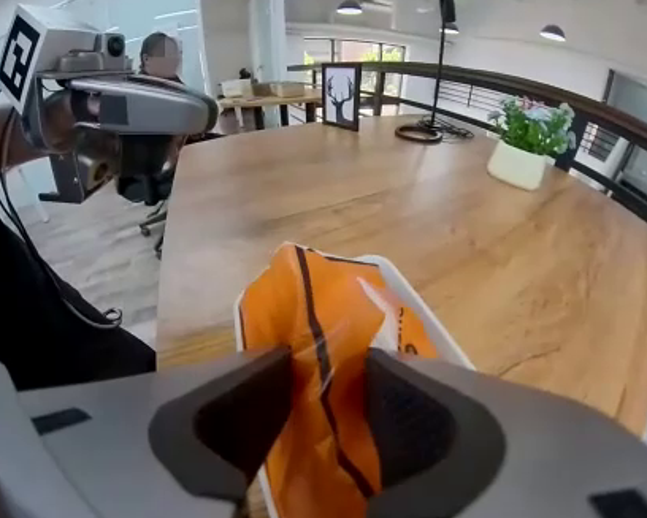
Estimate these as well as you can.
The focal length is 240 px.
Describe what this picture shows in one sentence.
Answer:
A gripper holds a crumpled orange package over a white tray at a wooden table in an office, with a second gripper device at the left.
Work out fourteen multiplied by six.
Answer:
Eighty-four.
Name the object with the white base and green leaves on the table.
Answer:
It is a potted plant with flowers.
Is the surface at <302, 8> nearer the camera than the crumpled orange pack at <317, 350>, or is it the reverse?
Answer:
The crumpled orange pack at <317, 350>.
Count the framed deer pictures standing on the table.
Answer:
Just one.
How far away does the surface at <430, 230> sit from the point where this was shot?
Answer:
32.3 cm.
